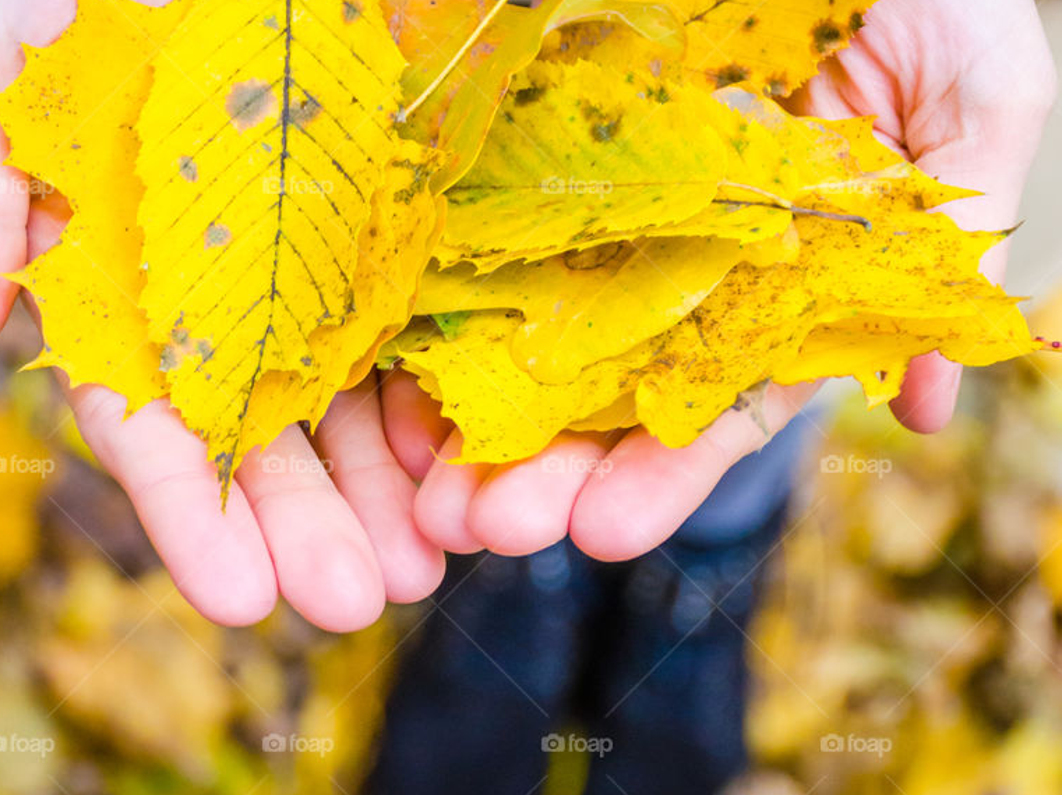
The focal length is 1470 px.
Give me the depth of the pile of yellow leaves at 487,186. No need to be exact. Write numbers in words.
Thirty-one centimetres.
